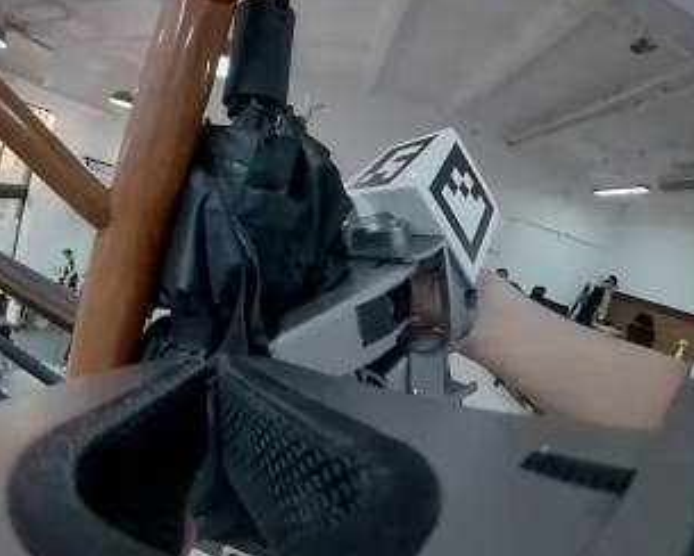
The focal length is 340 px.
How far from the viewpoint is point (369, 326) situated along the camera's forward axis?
0.157 meters

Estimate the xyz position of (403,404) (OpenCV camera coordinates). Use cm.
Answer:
(1.5, 3.1, 9.0)

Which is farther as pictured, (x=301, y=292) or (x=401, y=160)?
(x=401, y=160)

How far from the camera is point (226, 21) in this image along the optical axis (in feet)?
0.345

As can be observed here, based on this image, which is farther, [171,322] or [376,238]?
[376,238]

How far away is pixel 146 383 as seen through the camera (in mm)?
82

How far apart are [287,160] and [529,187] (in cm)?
665.3

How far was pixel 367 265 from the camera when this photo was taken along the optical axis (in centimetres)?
17.5

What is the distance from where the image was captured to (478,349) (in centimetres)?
24.4

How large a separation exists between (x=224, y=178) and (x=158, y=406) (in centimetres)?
8.0

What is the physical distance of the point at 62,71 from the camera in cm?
321.0

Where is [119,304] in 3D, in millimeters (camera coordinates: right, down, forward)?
(-89, 15, 120)

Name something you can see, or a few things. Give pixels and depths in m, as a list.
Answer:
- umbrella (258, 206): 0.118 m

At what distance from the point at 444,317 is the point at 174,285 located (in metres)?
0.136

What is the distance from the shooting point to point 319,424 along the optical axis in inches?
3.11

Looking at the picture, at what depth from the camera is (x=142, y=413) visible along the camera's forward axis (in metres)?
0.074

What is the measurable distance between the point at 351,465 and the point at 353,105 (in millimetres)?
5409

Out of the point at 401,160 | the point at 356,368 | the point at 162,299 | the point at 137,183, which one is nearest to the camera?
the point at 137,183
